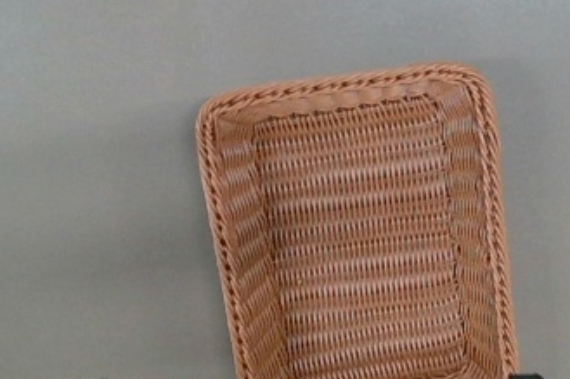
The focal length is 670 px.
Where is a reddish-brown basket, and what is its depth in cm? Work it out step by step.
Position in the image: (354, 186)
Opposite edges: (222, 282), (504, 246)
Size in the image = √((504 − 222)² + (282 − 246)²) = 284 px
Real size ≈ 24.1 cm
Depth = focal length × real size ÷ size in the image = 670 × 24.1 ÷ 284 = 56.9 cm
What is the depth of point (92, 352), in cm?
65.0
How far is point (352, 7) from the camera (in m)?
0.59
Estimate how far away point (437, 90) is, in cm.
57.0
